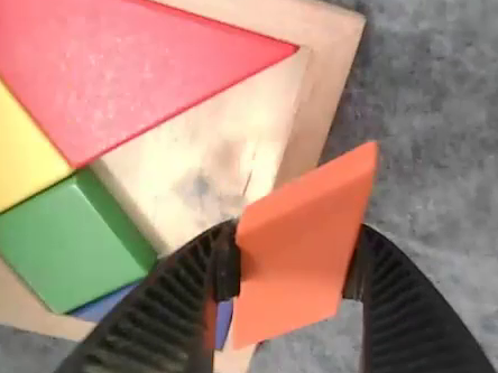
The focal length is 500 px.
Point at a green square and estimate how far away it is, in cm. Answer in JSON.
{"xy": [70, 241], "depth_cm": 14.4}
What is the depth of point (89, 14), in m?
0.120
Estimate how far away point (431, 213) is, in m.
0.146
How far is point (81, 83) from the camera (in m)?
0.126
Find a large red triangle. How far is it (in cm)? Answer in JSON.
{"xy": [102, 64], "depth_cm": 12.4}
